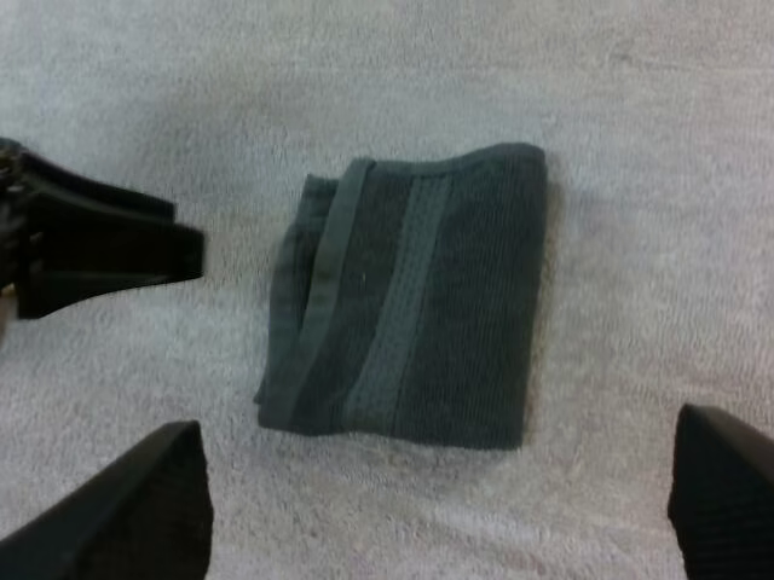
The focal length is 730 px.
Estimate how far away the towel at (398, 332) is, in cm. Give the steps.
Real span ~ 14.8 cm
Opposite edges: (387, 435), (416, 164)
Span in the image = sqrt((416 - 387)**2 + (435 - 164)**2) = 273 px
Depth = focal length * real span / span in the image = 730 * 14.8 / 273 = 39.6 cm
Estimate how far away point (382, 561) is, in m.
0.355
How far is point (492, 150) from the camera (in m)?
0.378
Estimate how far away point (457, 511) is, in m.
0.349
